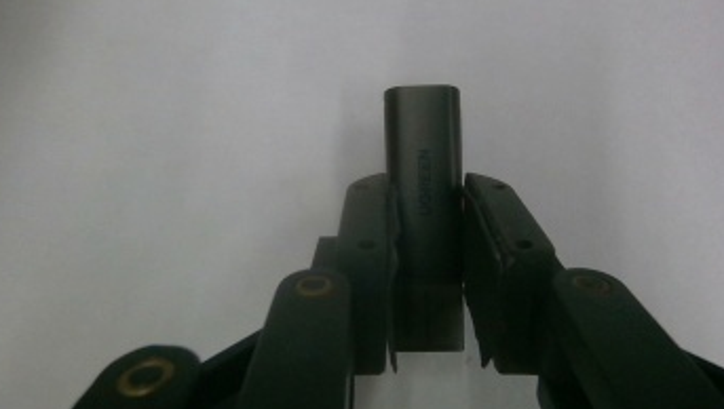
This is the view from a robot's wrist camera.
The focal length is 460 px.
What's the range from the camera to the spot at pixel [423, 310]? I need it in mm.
88 mm.
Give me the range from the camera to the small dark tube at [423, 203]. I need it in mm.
92 mm.
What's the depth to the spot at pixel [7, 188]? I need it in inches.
4.7 in.
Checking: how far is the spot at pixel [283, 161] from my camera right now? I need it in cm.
12.6 cm.
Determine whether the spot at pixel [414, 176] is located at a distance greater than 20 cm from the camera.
No.
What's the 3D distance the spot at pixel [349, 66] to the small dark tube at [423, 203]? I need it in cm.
6.0 cm.
